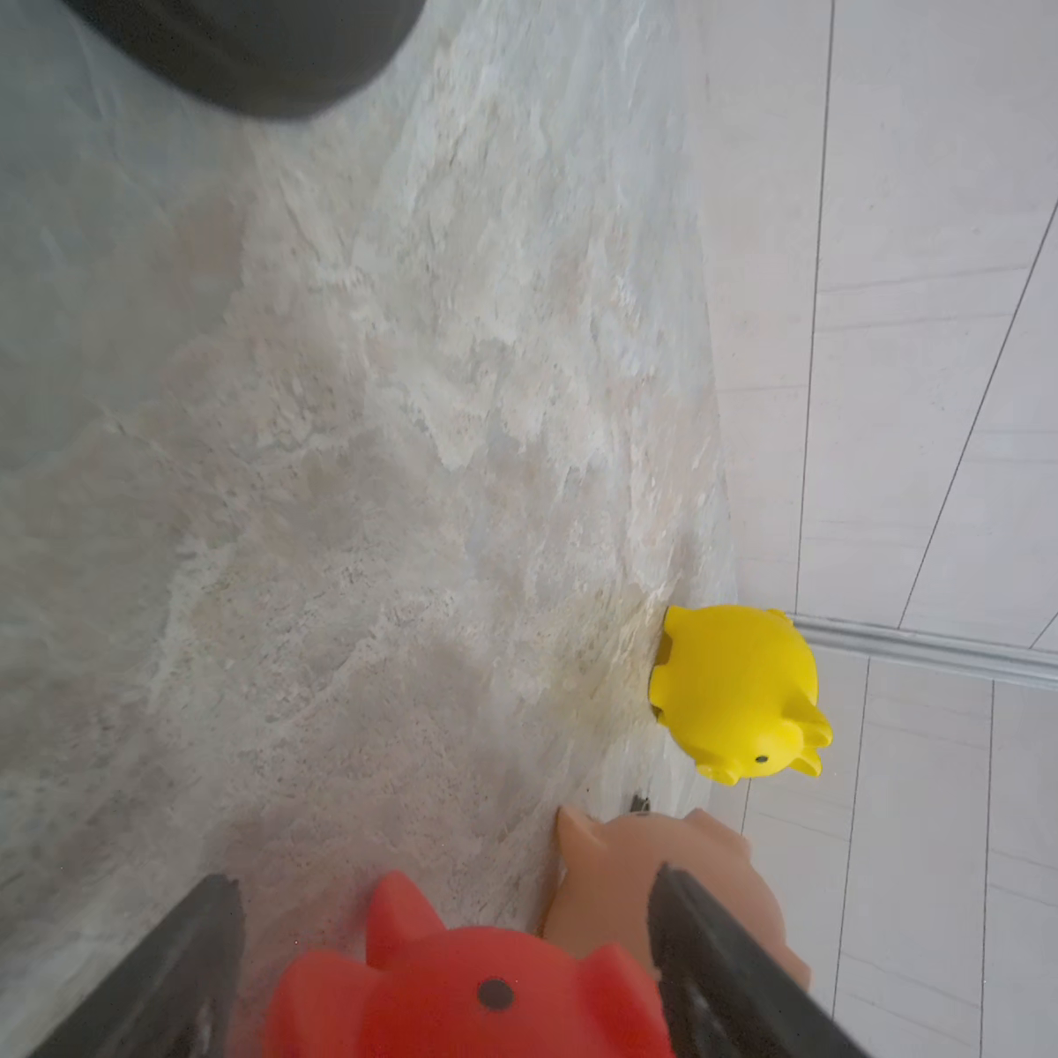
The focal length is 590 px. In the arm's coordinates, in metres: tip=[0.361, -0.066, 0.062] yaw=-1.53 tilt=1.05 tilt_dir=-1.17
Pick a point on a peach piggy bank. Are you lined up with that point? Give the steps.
Peach piggy bank: pixel (614, 853)
Going straight down, the gripper lands at: (246, 800)
Gap right in the picture ≈ 0.171 m
Gap up in the picture ≈ -0.102 m
Picture right, in the arm's axes = (cos(yaw), sin(yaw)) = (cos(-1.53), sin(-1.53)) = (0.041, -0.999)
Picture up, in the arm's axes = (-sin(yaw), cos(yaw)) = (0.999, 0.041)
Move = gap right × picture right + gap up × picture up = 0.171 × (0.041, -0.999) + (-0.102) × (0.999, 0.041) = (-0.095, -0.175) m
Target = tip + move = (0.361, -0.066) + (-0.095, -0.175) = (0.266, -0.241) m
Distance to move = √((-0.095)² + (-0.175)²) = 0.199 m
Lined up (within 0.02 m)? 0.199 ≥ 0.02, so no
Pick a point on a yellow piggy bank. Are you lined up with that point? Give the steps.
Yellow piggy bank: pixel (733, 689)
Going straight down, the gripper lands at: (246, 800)
Gap right in the picture ≈ 0.338 m
Gap up in the picture ≈ -0.080 m (as if seen from straight overhead; perspective puts the point's pixel above the landing spot)
Picture right, in the arm's axes = (cos(yaw), sin(yaw)) = (cos(-1.53), sin(-1.53)) = (0.041, -0.999)
Picture up, in the arm's axes = (-sin(yaw), cos(yaw)) = (0.999, 0.041)
Move = gap right × picture right + gap up × picture up = 0.338 × (0.041, -0.999) + (-0.080) × (0.999, 0.041) = (-0.066, -0.341) m
Target = tip + move = (0.361, -0.066) + (-0.066, -0.341) = (0.295, -0.407) m
Distance to move = √((-0.066)² + (-0.341)²) = 0.347 m
Lined up (within 0.02 m)? 0.347 ≥ 0.02, so no
